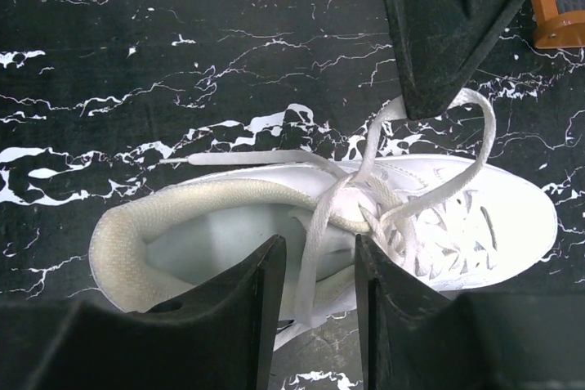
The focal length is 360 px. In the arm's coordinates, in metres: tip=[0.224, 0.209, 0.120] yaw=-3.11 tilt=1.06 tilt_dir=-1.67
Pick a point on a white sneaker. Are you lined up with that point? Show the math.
White sneaker: pixel (464, 230)
Where the gripper would land, going straight down: (317, 241)
Error right in the picture ≈ 0.087 m
Error up in the picture ≈ 0.007 m
Picture right, in the arm's axes = (cos(yaw), sin(yaw)) = (cos(-3.11), sin(-3.11)) = (-1.000, -0.032)
Picture up, in the arm's axes = (-sin(yaw), cos(yaw)) = (0.032, -1.000)
Move = error right × picture right + error up × picture up = 0.087 × (-1.000, -0.032) + 0.007 × (0.032, -1.000) = (-0.087, -0.010) m
Goal = tip + move = (0.224, 0.209) + (-0.087, -0.010) = (0.137, 0.199) m
Length of the move = √((-0.087)² + (-0.010)²) = 0.088 m
Lined up (within 0.02 m)? 0.088 ≥ 0.02, so no
